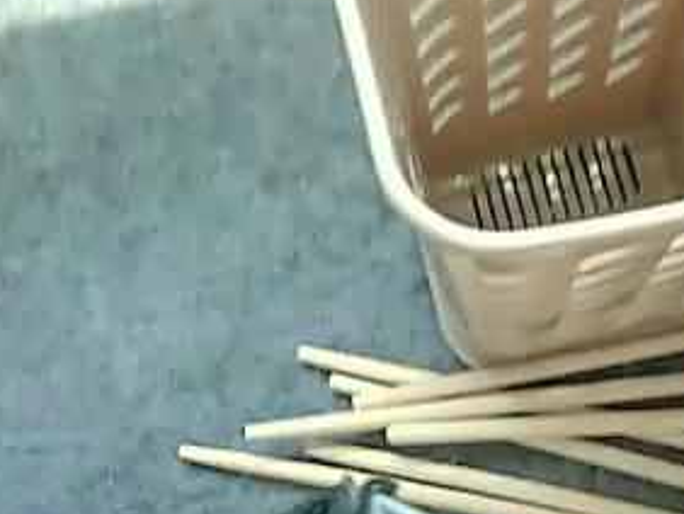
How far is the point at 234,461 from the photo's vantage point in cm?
30.1

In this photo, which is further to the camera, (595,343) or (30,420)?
(30,420)

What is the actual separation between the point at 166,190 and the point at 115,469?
0.269 feet

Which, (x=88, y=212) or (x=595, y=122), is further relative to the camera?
(x=88, y=212)

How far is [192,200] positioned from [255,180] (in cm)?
1.9

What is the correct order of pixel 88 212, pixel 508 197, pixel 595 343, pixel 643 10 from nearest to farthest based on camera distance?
1. pixel 643 10
2. pixel 595 343
3. pixel 508 197
4. pixel 88 212

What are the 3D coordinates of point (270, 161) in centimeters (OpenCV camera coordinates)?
(-2.1, -2.8, 32.5)

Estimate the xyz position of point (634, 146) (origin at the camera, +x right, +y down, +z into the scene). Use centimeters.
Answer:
(8.0, -3.0, 30.1)

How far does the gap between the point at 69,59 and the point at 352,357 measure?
0.128 metres

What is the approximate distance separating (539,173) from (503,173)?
10 mm

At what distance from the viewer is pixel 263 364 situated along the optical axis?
1.014ft

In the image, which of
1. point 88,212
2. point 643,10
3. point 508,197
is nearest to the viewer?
point 643,10

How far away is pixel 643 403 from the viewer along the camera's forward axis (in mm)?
289

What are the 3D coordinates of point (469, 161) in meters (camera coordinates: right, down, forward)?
(0.034, -0.026, 0.295)

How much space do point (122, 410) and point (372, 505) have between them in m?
0.197

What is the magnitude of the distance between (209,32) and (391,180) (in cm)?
20.2

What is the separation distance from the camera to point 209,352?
312 millimetres

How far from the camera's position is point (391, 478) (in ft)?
0.963

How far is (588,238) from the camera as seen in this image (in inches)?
6.04

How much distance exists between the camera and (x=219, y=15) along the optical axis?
1.113 ft

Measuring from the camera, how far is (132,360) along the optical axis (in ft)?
1.036

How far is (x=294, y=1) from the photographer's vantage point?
0.337 metres
